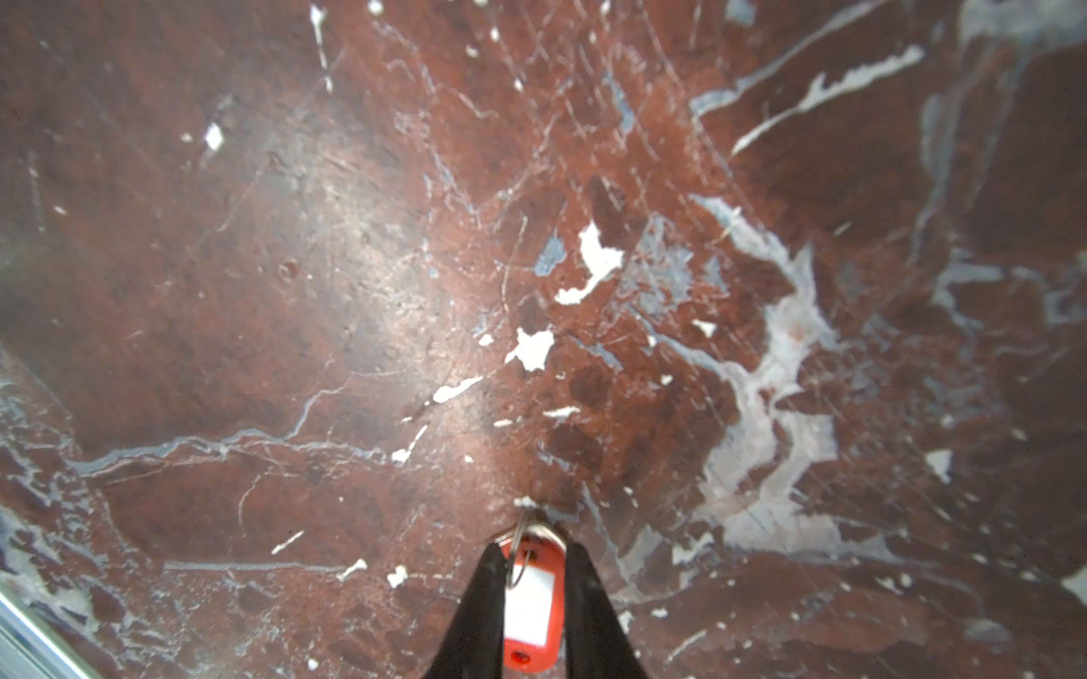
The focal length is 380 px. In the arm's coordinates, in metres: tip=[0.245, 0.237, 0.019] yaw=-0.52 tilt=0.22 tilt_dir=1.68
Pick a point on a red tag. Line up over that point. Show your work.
Red tag: pixel (530, 593)
Where the gripper would land: (530, 529)
Error right in the picture ≈ 0.001 m
Error up in the picture ≈ -0.019 m
Picture right, in the arm's axes = (cos(yaw), sin(yaw)) = (cos(-0.52), sin(-0.52)) = (0.868, -0.497)
Picture up, in the arm's axes = (-sin(yaw), cos(yaw)) = (0.497, 0.868)
Move = error right × picture right + error up × picture up = 0.001 × (0.868, -0.497) + (-0.019) × (0.497, 0.868) = (-0.009, -0.017) m
Goal = tip + move = (0.245, 0.237) + (-0.009, -0.017) = (0.236, 0.220) m
Length of the move = √((-0.009)² + (-0.017)²) = 0.019 m
Already lined up (within 0.02 m)? 0.019 < 0.02, so yes
